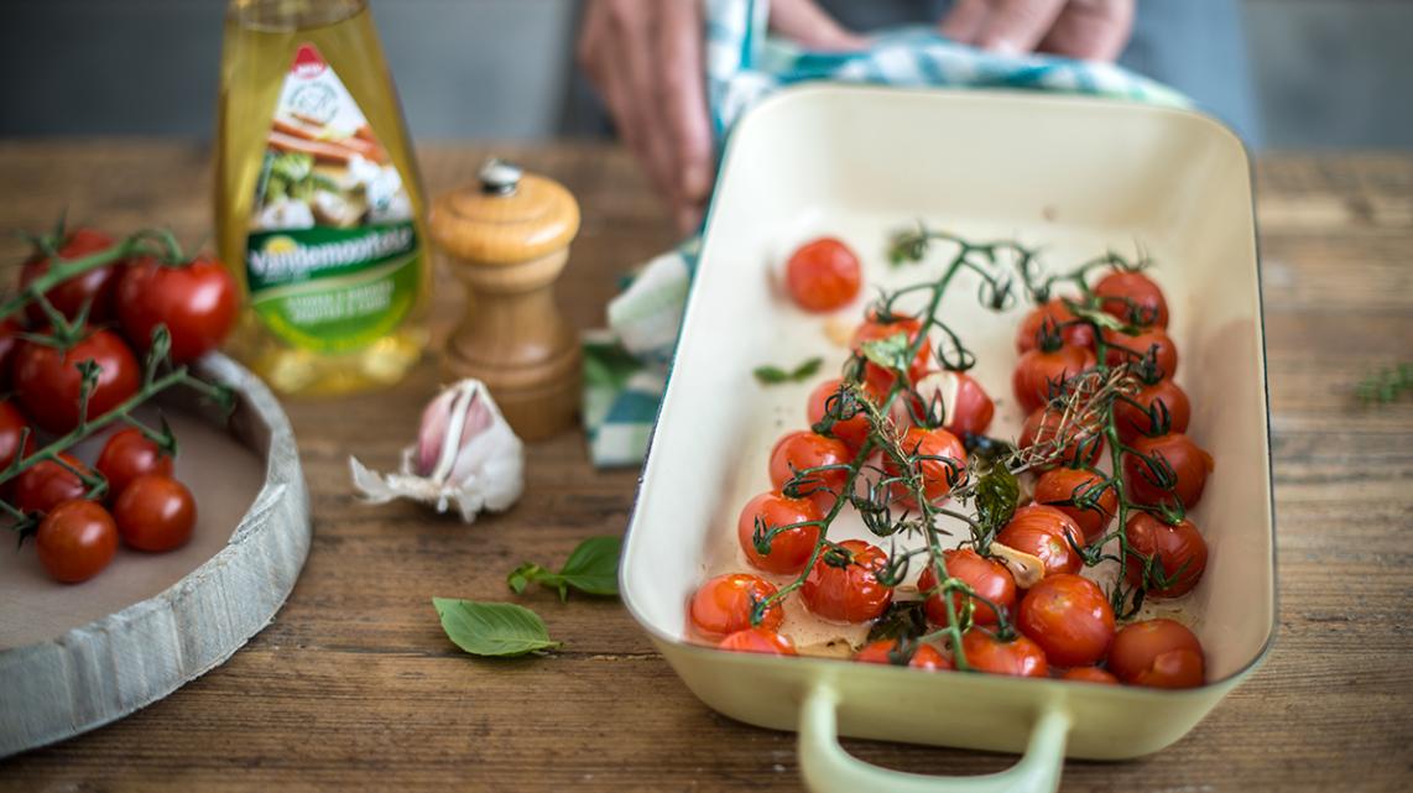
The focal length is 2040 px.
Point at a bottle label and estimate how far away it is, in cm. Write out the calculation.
Position in the image: (328, 219)
Edges: (311, 43), (342, 349)
Span in the image = √((342 − 311)² + (349 − 43)²) = 308 px
Physical span ≈ 12.4 cm
Distance from the camera = focal length × physical span / span in the image = 2040 × 12.4 / 308 = 82.1 cm
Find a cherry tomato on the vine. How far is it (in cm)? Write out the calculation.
Position in the image: (733, 605)
Edges: (687, 612), (777, 604)
Span in the image = √((777 − 687)² + (612 − 604)²) = 90 px
Physical span ≈ 3.0 cm
Distance from the camera = focal length × physical span / span in the image = 2040 × 3.0 / 90 = 68.0 cm
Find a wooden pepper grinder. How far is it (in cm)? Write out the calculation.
Position in the image: (514, 293)
Edges: (494, 160), (533, 437)
Span in the image = √((533 − 494)² + (437 − 160)²) = 280 px
Physical span ≈ 10.9 cm
Distance from the camera = focal length × physical span / span in the image = 2040 × 10.9 / 280 = 79.4 cm
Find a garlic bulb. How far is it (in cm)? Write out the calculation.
Position in the image: (454, 457)
Edges: (361, 494), (515, 433)
Span in the image = √((515 − 361)² + (494 − 433)²) = 166 px
Physical span ≈ 6.2 cm
Distance from the camera = focal length × physical span / span in the image = 2040 × 6.2 / 166 = 76.2 cm
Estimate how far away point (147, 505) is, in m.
0.73
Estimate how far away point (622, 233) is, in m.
0.97
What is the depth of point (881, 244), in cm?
90.5
